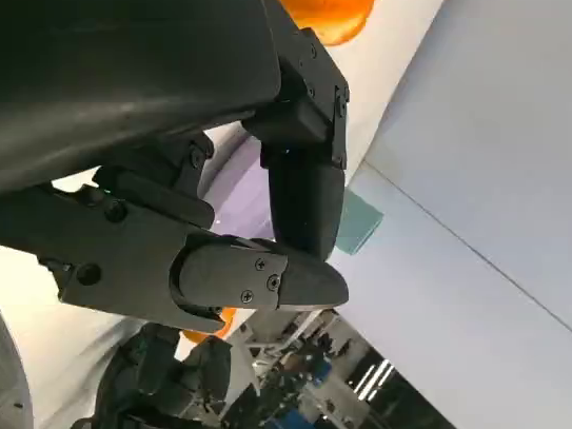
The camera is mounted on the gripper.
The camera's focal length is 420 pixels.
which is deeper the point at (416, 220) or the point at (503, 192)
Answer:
The point at (416, 220) sits farther back.
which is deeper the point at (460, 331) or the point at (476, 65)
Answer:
The point at (460, 331) sits farther back.
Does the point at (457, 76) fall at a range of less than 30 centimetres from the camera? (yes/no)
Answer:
No
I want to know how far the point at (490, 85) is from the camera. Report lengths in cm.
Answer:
It's about 52.7 centimetres away.
